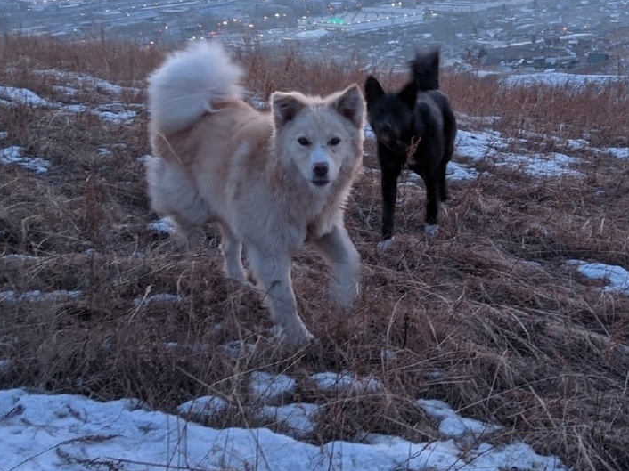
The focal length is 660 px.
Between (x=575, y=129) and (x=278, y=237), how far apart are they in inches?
214

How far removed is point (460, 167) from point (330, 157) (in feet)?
10.1

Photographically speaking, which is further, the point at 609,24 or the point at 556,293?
the point at 609,24

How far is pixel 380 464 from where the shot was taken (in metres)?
2.01

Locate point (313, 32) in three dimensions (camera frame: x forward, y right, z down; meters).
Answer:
(10.88, -0.02, -3.33)

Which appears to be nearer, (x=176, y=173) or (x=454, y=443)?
(x=454, y=443)

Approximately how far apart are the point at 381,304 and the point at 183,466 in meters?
1.26

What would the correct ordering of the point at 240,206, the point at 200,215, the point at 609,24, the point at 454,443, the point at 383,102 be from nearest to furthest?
the point at 454,443, the point at 240,206, the point at 200,215, the point at 383,102, the point at 609,24

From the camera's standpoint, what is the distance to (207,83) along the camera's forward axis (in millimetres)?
3698

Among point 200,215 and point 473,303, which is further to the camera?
point 200,215

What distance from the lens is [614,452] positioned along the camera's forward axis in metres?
2.16

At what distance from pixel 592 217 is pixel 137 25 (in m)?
8.94

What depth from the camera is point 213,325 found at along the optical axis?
9.13ft

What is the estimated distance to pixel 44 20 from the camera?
12.0 metres

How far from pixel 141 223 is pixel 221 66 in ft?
3.59

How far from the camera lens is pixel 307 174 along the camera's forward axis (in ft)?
9.58

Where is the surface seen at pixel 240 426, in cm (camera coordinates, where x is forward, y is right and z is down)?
(217, -24, 63)

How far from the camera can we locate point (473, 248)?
384 centimetres

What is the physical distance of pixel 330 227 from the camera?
3.25 metres

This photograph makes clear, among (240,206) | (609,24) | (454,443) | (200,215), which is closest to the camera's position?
(454,443)

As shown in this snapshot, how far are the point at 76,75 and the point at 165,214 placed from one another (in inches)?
178

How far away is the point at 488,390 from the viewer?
2.47m

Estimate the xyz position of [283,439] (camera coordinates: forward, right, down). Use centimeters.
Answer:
(209, -10, 64)
